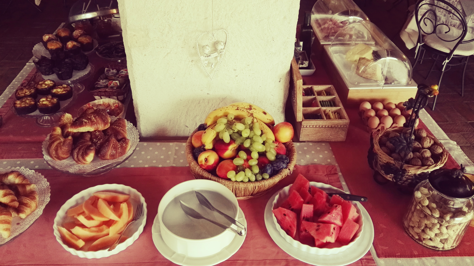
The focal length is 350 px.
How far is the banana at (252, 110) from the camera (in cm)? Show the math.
Edges: (231, 103), (274, 124)
True span ≈ 15.4 cm
Apparent span = √((274 − 231)² + (124 − 103)²) = 48 px
Depth = focal length × true span / apparent span = 350 × 15.4 / 48 = 112.3 cm
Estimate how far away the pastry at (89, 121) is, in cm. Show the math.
Edges: (70, 125), (110, 121)
True span ≈ 12.6 cm
Apparent span = √((110 − 70)² + (125 − 121)²) = 40 px
Depth = focal length × true span / apparent span = 350 × 12.6 / 40 = 110.2 cm
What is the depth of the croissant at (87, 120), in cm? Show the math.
Edges: (69, 131), (107, 113)
True span ≈ 13.3 cm
Apparent span = √((107 − 69)² + (131 − 113)²) = 42 px
Depth = focal length × true span / apparent span = 350 × 13.3 / 42 = 110.8 cm
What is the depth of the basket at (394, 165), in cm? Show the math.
Edges: (367, 155), (448, 155)
True span ≈ 25.6 cm
Apparent span = 448 − 367 = 81 px
Depth = focal length × true span / apparent span = 350 × 25.6 / 81 = 110.6 cm
